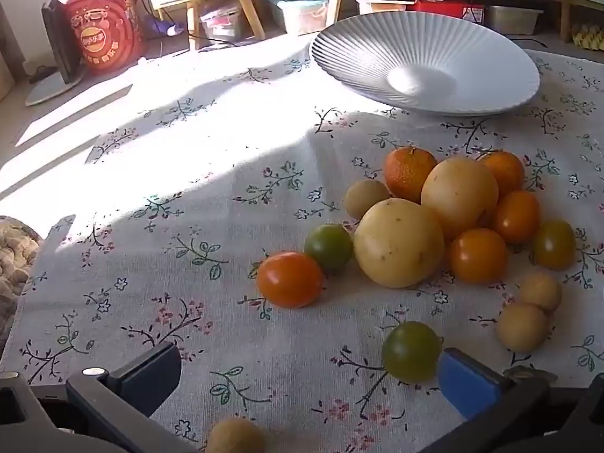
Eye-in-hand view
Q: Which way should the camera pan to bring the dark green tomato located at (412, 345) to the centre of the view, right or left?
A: right
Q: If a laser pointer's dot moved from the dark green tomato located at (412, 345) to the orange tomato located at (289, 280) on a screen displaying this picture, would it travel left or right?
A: left
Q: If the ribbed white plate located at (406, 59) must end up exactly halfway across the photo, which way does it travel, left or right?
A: left
